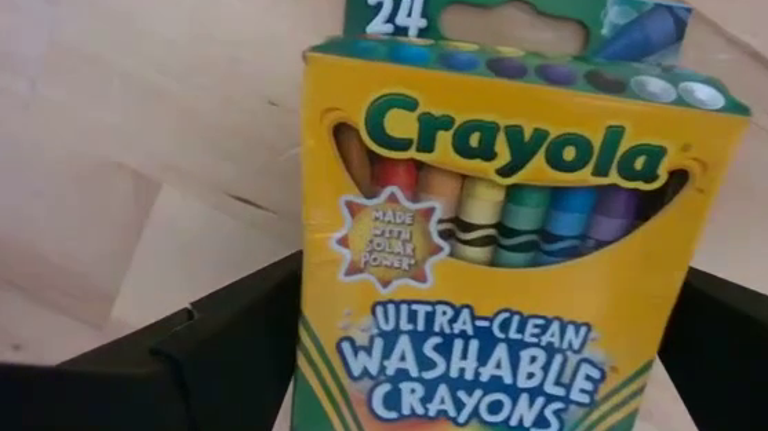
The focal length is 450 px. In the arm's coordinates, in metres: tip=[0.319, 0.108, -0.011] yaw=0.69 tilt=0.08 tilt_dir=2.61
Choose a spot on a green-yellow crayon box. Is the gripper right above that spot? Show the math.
Green-yellow crayon box: at (510, 216)
Spot straight below the gripper: (481, 267)
Offset right in the picture ≈ 0.003 m
Offset up in the picture ≈ 0.024 m
Picture right, in the arm's axes = (cos(yaw), sin(yaw)) = (cos(0.69), sin(0.69)) = (0.771, 0.637)
Picture up, in the arm's axes = (-sin(yaw), cos(yaw)) = (-0.637, 0.771)
Move = offset right × picture right + offset up × picture up = 0.003 × (0.771, 0.637) + 0.024 × (-0.637, 0.771) = (-0.013, 0.020) m
New position = tip + move = (0.319, 0.108) + (-0.013, 0.020) = (0.306, 0.128) m
Distance to move = √((-0.013)² + 0.020²) = 0.024 m
Lined up (within 0.02 m)? 0.024 ≥ 0.02, so no
